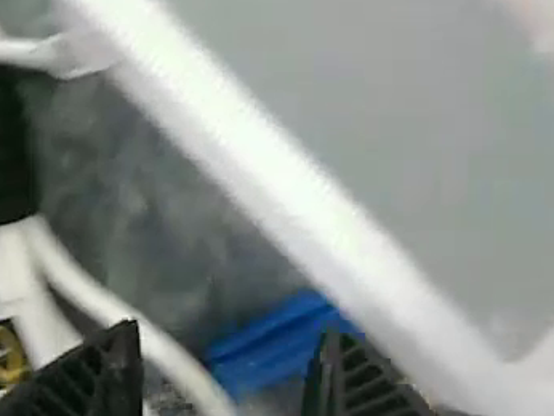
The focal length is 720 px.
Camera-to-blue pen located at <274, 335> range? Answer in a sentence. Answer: From where the picture was taken, the blue pen located at <274, 335> is about 6.3 inches away.
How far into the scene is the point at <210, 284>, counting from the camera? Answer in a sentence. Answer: The camera is separated from the point at <210, 284> by 6.4 inches.
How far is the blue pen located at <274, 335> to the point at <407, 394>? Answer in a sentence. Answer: The real-world distance between the blue pen located at <274, 335> and the point at <407, 394> is approximately 2.2 inches.
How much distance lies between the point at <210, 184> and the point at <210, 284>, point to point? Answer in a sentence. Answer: Measured point to point, the point at <210, 184> and the point at <210, 284> are 0.9 inches apart.
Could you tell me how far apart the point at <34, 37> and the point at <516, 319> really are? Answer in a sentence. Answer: The point at <34, 37> and the point at <516, 319> sit about 5.1 inches from each other.
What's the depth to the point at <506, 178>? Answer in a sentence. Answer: The point at <506, 178> sits 7.0 inches from the camera.
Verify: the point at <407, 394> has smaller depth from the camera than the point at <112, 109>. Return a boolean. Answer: True
